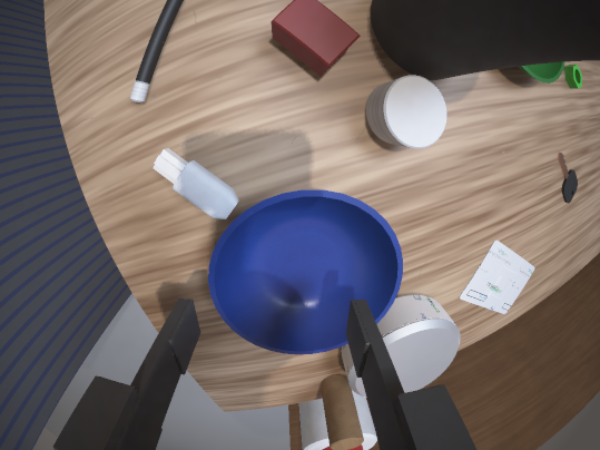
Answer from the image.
Query: What's the distance between the cylinder at pixel (407,111) and the can at pixel (413,342)? Report lengths in centimetres. Roughly is fine.
Result: 13
Query: How far does the camera sit from the block at pixel (313,32)? Report lengths in centimetres. Roughly is fine.
Result: 9
Query: Hey, which is nearer the camera, the plug at pixel (197,185) or the bowl at pixel (303,270)?
Result: plug
